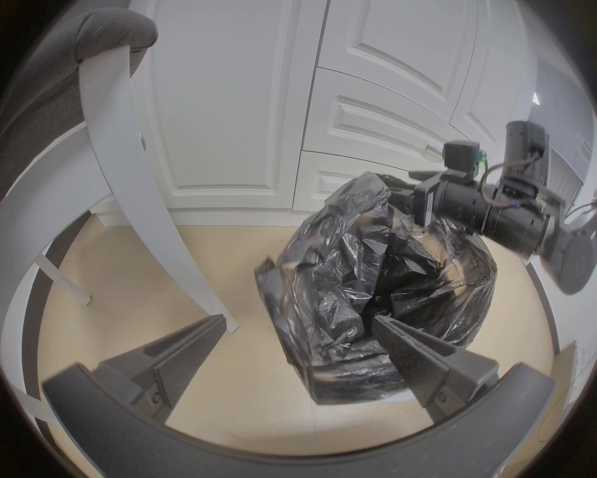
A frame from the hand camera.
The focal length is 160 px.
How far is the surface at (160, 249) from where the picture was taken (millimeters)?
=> 97 millimeters
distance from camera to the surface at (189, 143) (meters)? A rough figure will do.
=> 0.29 meters
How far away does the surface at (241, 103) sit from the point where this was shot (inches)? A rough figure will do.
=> 10 inches
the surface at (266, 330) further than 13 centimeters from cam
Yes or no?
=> yes
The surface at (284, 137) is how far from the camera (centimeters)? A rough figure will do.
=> 32 centimeters
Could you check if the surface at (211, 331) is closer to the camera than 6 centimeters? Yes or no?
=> no
